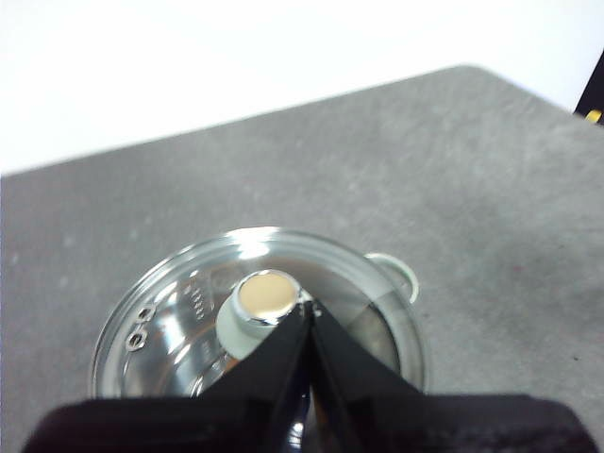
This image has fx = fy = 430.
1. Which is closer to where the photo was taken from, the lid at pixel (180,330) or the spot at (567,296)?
the lid at pixel (180,330)
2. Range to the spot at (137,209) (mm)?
~625 mm
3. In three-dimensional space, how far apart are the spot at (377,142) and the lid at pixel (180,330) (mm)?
~522 mm
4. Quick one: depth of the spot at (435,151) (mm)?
~751 mm
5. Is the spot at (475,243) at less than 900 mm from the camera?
yes
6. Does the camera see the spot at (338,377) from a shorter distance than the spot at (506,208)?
yes
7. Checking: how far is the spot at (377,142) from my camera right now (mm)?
~769 mm
